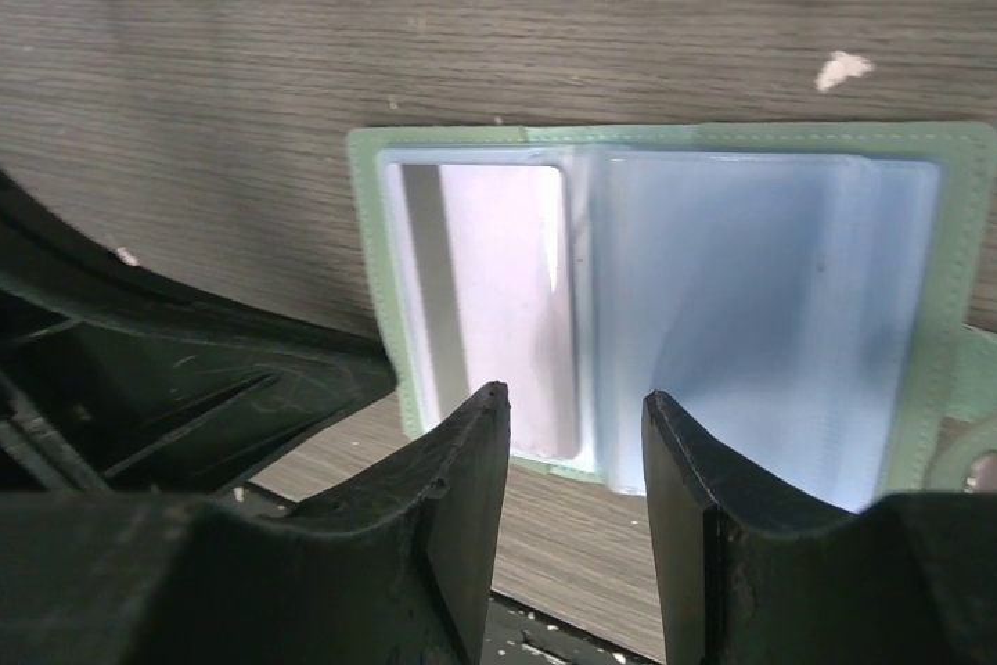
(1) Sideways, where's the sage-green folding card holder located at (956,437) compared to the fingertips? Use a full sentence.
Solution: The left/right displacement of the sage-green folding card holder located at (956,437) relative to the tool tip is 89 mm to the right.
